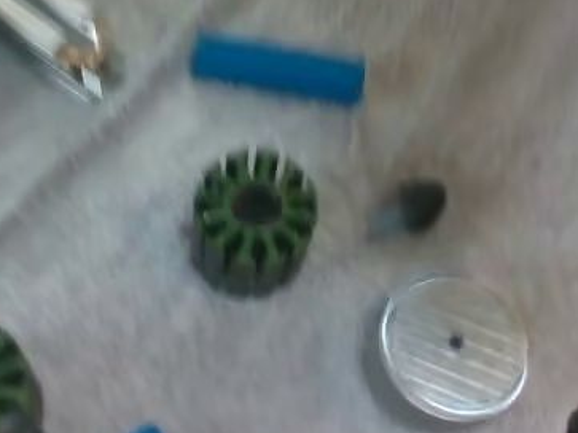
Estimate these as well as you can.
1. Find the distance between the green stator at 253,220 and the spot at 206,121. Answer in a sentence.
They're about 6.5 centimetres apart.
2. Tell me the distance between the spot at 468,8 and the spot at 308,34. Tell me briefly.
Around 6.9 centimetres.
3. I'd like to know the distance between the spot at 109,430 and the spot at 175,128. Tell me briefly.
About 11.3 centimetres.
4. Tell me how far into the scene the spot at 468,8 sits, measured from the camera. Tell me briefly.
39.9 centimetres or so.
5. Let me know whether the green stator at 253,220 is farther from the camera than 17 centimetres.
yes
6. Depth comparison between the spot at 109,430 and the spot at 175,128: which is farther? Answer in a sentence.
The more distant is the spot at 175,128.
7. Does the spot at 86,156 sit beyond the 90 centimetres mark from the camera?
no
